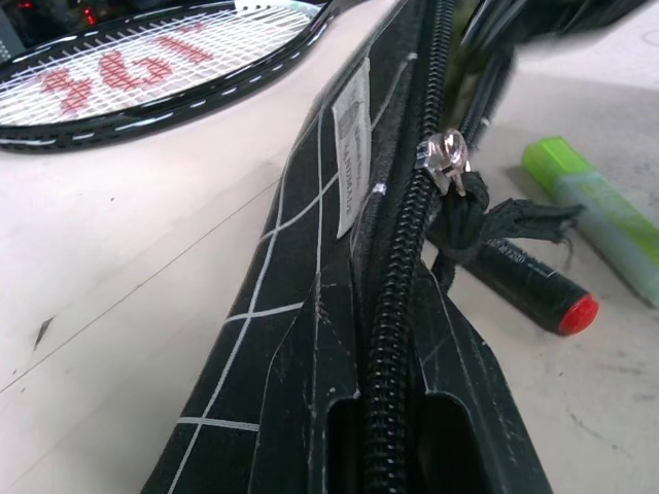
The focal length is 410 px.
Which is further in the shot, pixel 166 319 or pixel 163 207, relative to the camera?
pixel 163 207

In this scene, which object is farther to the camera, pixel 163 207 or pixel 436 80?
pixel 163 207

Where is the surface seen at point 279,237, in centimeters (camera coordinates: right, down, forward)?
(-2.0, -0.4, 16.0)

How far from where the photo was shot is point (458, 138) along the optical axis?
0.266 ft

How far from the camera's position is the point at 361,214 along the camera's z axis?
0.086 meters

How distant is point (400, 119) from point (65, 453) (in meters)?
0.152

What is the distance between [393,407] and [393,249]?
0.085 feet

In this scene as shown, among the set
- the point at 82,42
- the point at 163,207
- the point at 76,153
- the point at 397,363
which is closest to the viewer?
the point at 397,363

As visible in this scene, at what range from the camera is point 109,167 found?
27.3 cm

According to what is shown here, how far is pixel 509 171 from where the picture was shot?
0.223m

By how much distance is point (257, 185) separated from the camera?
0.788 feet

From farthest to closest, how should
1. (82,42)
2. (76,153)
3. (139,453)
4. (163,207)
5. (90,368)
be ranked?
(82,42), (76,153), (163,207), (90,368), (139,453)

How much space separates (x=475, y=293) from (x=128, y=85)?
0.335 m

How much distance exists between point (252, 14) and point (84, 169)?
29.4 centimetres

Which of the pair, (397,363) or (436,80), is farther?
(436,80)

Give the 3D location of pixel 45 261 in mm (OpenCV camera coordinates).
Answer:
(-148, 7, 209)

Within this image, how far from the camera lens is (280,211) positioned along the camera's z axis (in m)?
0.174

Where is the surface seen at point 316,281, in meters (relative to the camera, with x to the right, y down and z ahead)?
(-0.003, 0.006, 0.076)

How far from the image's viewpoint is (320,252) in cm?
12.0

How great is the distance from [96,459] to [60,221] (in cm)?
15.4

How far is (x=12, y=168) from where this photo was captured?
28.7 cm

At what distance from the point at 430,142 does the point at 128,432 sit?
0.449ft

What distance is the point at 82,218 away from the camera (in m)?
0.234
